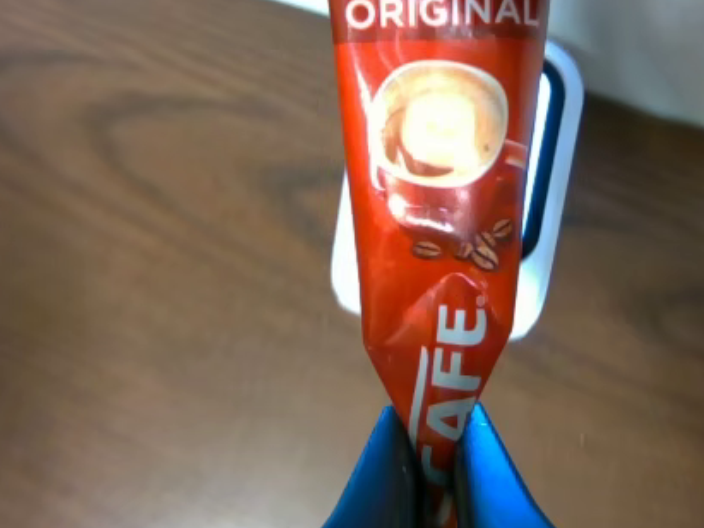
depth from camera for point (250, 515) Approximately 27.4 cm
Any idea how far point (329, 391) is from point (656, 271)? Approximately 17.8 cm
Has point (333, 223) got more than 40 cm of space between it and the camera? No
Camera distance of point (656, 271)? Approximately 27.0 cm
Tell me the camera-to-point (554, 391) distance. Approximately 26.6 cm
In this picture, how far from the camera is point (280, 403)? Approximately 28.2 cm
